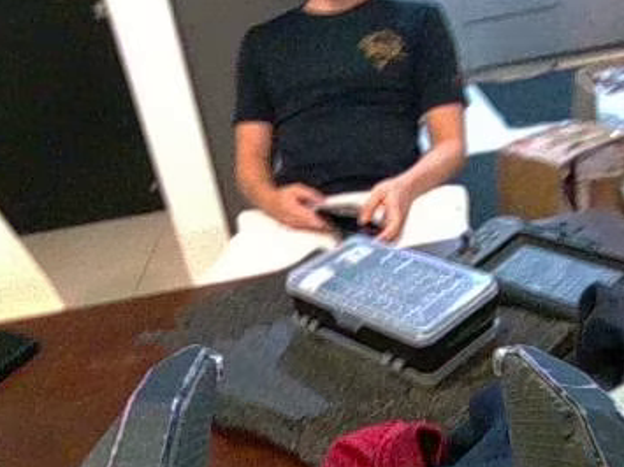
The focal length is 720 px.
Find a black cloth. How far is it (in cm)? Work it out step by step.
Pixel: (343, 83)
Opposite edges: (235, 113), (459, 79)
Span in the image = √((459 - 235)² + (113 - 79)²) = 227 px
Actual span ≈ 42.0 cm
Depth = focal length · actual span / span in the image = 720 · 42.0 / 227 = 133.2 cm
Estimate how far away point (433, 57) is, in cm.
126.8
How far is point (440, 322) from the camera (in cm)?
50.2
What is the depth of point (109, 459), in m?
0.080
